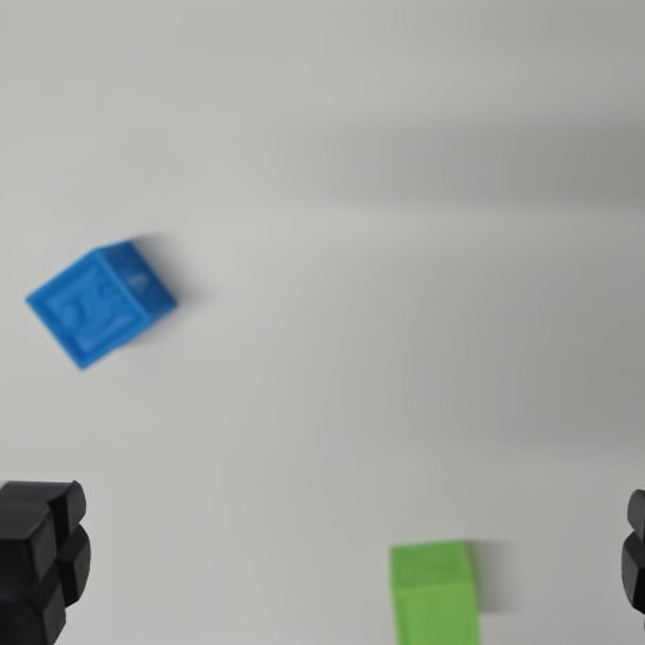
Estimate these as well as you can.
Prompt: Edge to edge, how wide is the blue cube at (x=101, y=303) (cm)?
Response: About 7.3 cm.

Prompt: How far back from the lens is the green cube at (x=436, y=593) (cm)?
Response: About 43.8 cm.

Prompt: Distance from the blue cube at (x=101, y=303) to the green cube at (x=436, y=593) (cm)?
Response: About 27.6 cm.

